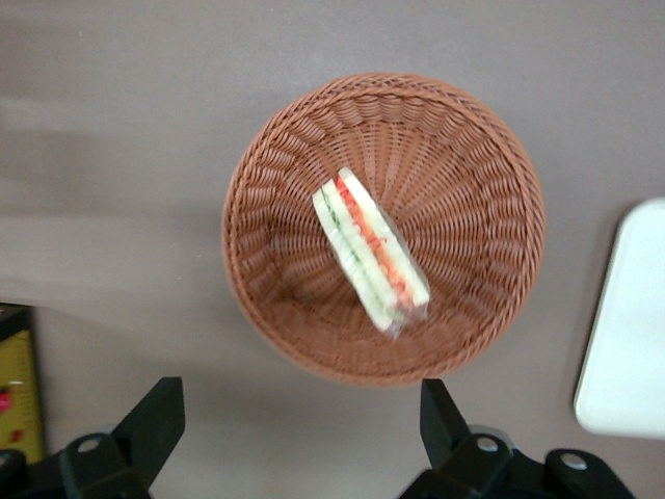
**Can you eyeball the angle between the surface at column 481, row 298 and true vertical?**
31 deg

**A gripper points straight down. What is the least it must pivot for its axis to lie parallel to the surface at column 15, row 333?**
2 deg

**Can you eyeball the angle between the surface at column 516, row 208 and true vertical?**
24 deg

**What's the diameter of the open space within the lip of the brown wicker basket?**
0.273 m

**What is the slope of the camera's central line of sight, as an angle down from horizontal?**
76 deg

